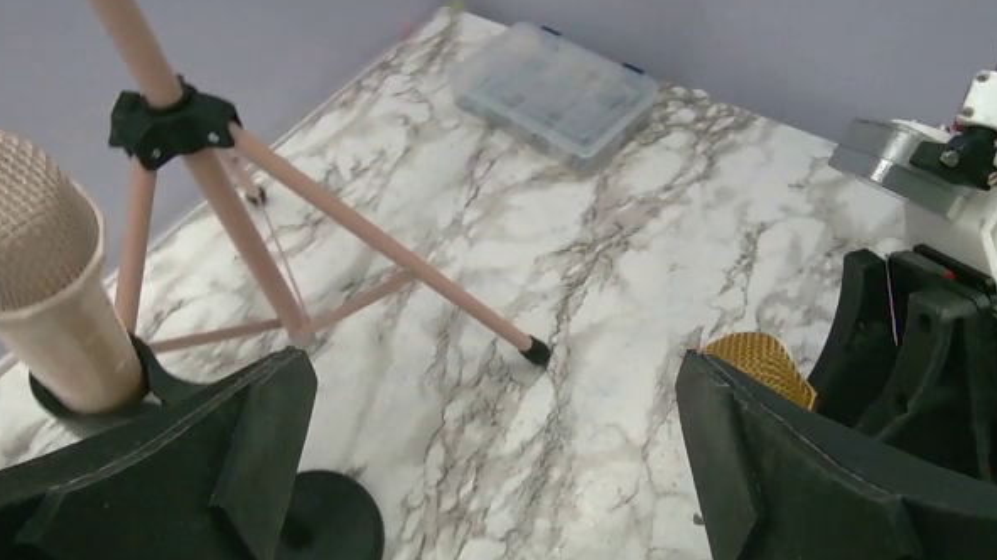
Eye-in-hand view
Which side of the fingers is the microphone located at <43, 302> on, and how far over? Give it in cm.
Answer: Maybe 12.8 cm left.
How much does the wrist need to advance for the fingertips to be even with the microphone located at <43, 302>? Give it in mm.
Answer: Approx. 33 mm.
